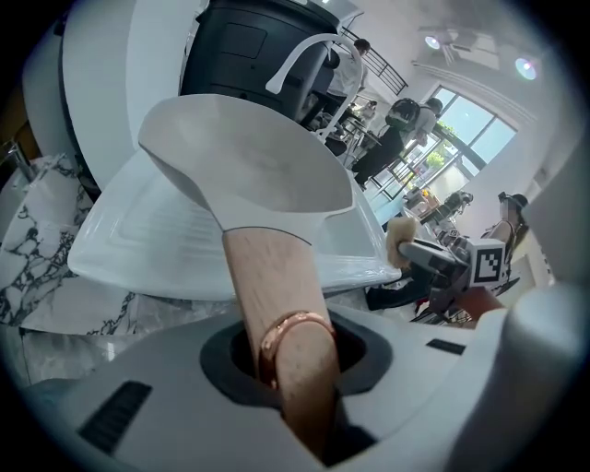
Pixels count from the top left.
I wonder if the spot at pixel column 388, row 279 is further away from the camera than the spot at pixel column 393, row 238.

yep

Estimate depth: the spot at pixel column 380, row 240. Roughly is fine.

41 cm

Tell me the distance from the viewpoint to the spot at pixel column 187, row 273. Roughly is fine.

16 cm

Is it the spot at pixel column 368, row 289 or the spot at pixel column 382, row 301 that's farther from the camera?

the spot at pixel column 368, row 289

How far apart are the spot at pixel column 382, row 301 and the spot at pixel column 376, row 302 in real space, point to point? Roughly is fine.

6 cm

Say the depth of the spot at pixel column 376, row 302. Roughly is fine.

116 cm

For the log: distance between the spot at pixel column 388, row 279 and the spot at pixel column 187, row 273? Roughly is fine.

44 cm

